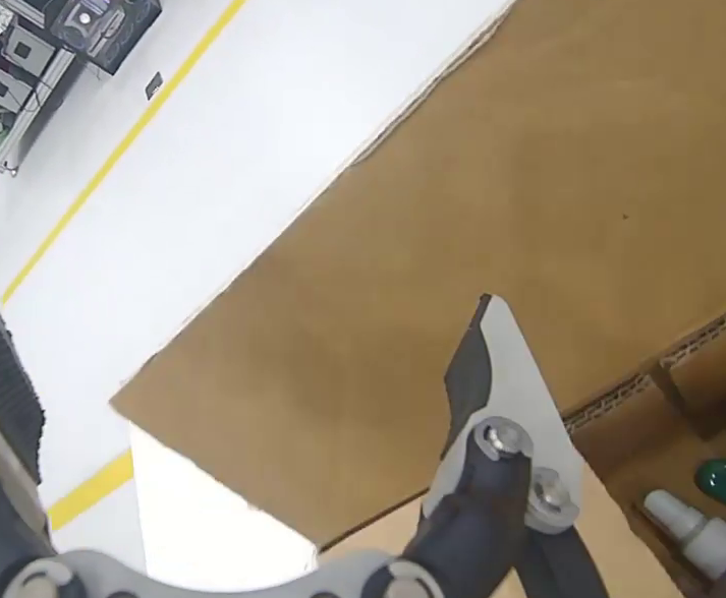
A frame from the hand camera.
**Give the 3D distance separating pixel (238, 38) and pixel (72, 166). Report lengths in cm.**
125cm.

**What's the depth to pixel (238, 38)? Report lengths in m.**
1.78m.

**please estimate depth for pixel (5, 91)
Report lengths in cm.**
250cm.

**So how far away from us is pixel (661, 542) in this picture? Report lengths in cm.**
29cm.

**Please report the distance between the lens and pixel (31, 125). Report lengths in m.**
2.94m.

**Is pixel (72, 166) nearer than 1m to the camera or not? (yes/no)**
No.

